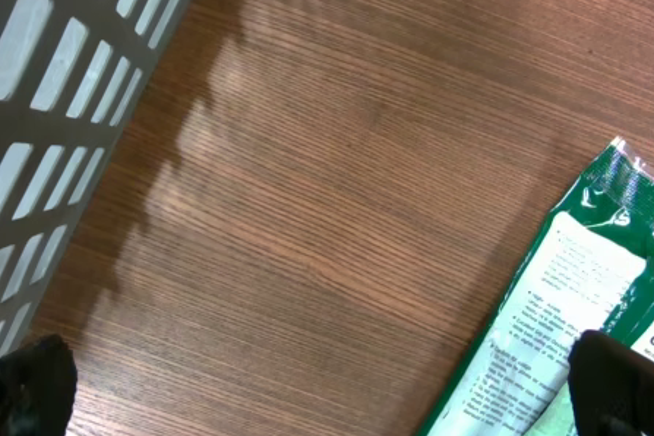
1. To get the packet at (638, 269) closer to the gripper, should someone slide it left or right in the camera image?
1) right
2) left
2
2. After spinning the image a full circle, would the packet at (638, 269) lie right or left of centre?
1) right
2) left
1
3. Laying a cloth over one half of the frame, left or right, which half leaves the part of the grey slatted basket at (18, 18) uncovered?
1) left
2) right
2
